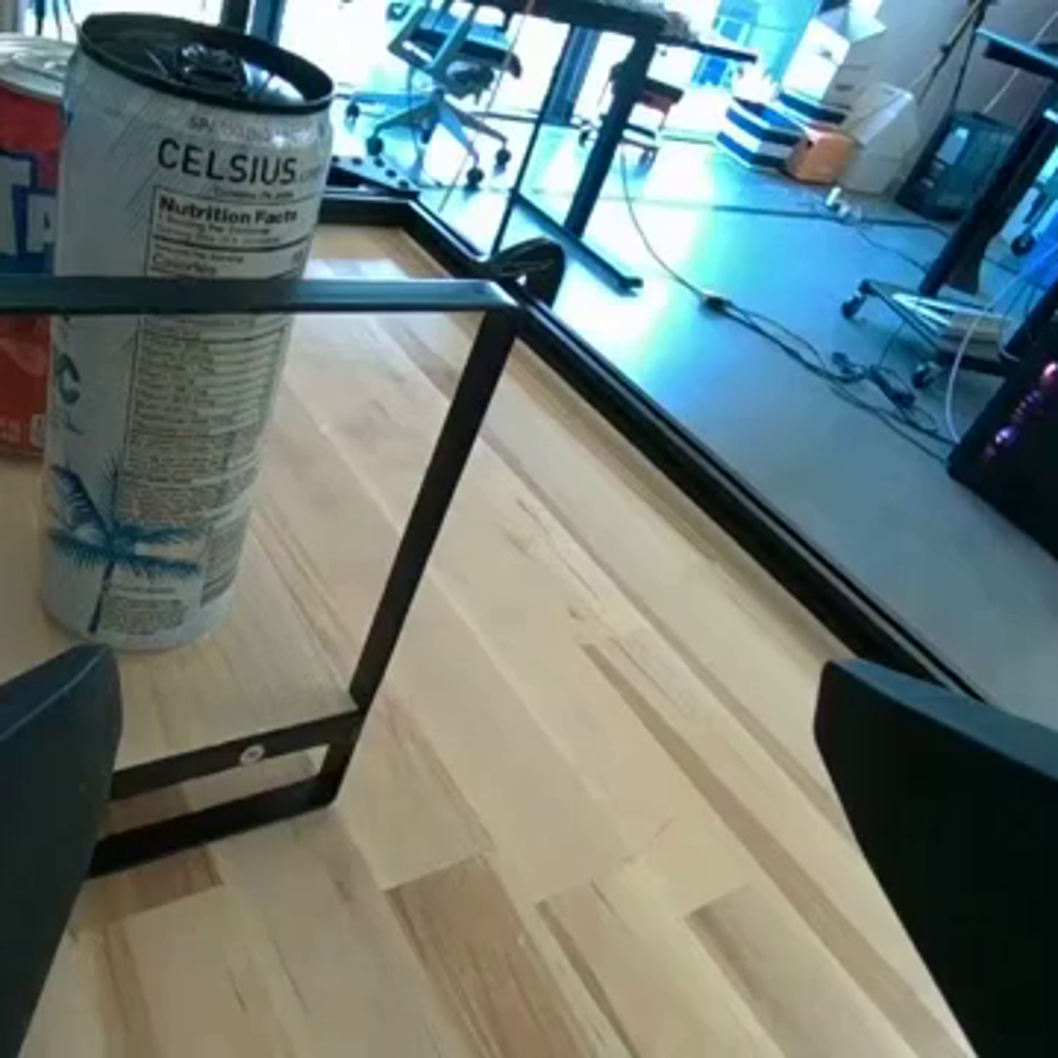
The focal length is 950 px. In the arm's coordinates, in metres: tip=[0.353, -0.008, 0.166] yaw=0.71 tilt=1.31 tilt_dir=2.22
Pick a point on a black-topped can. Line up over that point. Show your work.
Black-topped can: pixel (198, 130)
Where the gripper would land: below the picture
Error right in the picture ≈ -0.055 m
Error up in the picture ≈ 0.115 m
Picture right, in the arm's axes = (cos(yaw), sin(yaw)) = (cos(0.71), sin(0.71)) = (0.758, 0.652)
Picture up, in the arm's axes = (-sin(yaw), cos(yaw)) = (-0.652, 0.758)
Move = error right × picture right + error up × picture up = -0.055 × (0.758, 0.652) + 0.115 × (-0.652, 0.758) = (-0.117, 0.051) m
Target = tip + move = (0.353, -0.008) + (-0.117, 0.051) = (0.236, 0.043) m
Distance to move = √((-0.117)² + 0.051²) = 0.128 m
Lined up before moving (within 0.02 m)? 0.128 ≥ 0.02, so no
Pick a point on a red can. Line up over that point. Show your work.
Red can: pixel (16, 63)
Where the gripper would land: below the picture
Error right in the picture ≈ -0.122 m
Error up in the picture ≈ 0.214 m
Picture right, in the arm's axes = (cos(yaw), sin(yaw)) = (cos(0.71), sin(0.71)) = (0.758, 0.652)
Picture up, in the arm's axes = (-sin(yaw), cos(yaw)) = (-0.652, 0.758)
Move = error right × picture right + error up × picture up = -0.122 × (0.758, 0.652) + 0.214 × (-0.652, 0.758) = (-0.232, 0.083) m
Target = tip + move = (0.353, -0.008) + (-0.232, 0.083) = (0.121, 0.075) m
Distance to move = √((-0.232)² + 0.083²) = 0.246 m
Lined up before moving (within 0.02 m)? 0.246 ≥ 0.02, so no
